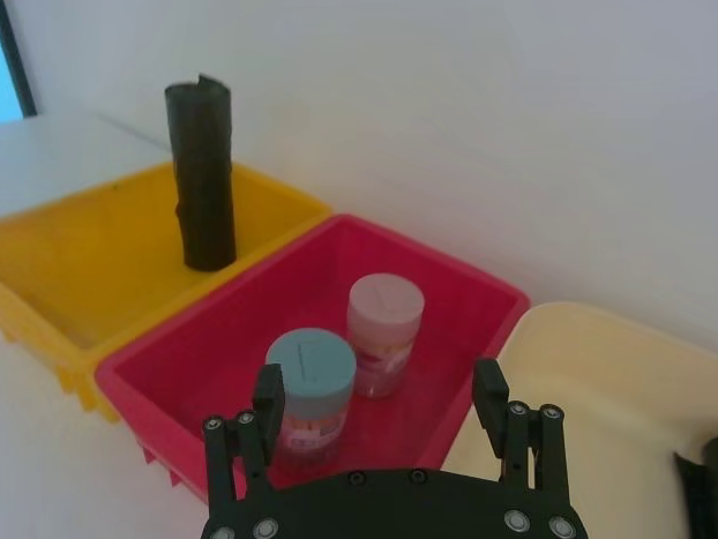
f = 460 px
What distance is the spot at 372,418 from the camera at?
0.321 metres.

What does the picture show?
A black gripper is in front of a row of yellow, red and cream plastic bins, with two capped jars in the red one.

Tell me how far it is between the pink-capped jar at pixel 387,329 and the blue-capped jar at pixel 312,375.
0.065 metres.

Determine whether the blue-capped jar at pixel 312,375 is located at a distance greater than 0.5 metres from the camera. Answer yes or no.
No.

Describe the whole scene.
Three plastic bins, yellow, red and cream, sit side by side on a white surface near a pale wall. The yellow bin holds an upright black cylinder, the red bin holds two jars with blue and pink lids, and something dark is partly visible in the cream bin. A black two-fingered gripper reaches in from the bottom of the view.

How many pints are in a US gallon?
There are eight pints in a US gallon.

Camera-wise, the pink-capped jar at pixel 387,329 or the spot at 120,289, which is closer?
The pink-capped jar at pixel 387,329.

